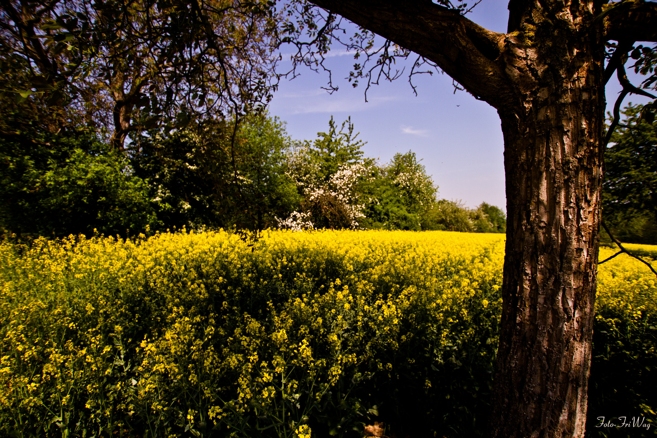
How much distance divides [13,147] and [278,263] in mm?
7906

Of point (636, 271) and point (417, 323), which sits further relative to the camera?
point (636, 271)

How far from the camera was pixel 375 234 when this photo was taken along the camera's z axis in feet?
33.6

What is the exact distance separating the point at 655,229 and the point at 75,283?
32.5 m

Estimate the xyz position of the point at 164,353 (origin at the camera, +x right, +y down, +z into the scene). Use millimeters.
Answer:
(-1359, 1120, 2330)

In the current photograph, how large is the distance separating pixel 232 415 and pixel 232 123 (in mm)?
3320

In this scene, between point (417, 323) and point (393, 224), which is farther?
point (393, 224)

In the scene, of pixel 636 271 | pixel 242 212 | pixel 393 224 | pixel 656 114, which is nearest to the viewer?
pixel 656 114

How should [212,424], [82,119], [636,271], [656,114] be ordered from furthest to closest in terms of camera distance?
[82,119], [636,271], [212,424], [656,114]

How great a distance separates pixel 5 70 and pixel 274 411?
277 cm

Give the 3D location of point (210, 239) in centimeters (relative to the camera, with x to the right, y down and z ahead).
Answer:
(-270, 47, 640)

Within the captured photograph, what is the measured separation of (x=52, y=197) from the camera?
7117mm

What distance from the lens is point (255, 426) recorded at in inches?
80.0

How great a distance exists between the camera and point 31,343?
2635 mm

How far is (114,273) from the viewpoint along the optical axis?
13.5 ft

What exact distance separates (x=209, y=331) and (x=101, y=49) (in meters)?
2.89

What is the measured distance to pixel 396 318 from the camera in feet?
9.40

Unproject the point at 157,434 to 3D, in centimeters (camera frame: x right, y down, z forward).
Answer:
(-123, 155, 202)

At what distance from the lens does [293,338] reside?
2752 millimetres

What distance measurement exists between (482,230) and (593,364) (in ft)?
129

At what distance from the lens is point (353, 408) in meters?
2.25

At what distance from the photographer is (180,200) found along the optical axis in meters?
12.3

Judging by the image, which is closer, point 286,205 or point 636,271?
point 636,271
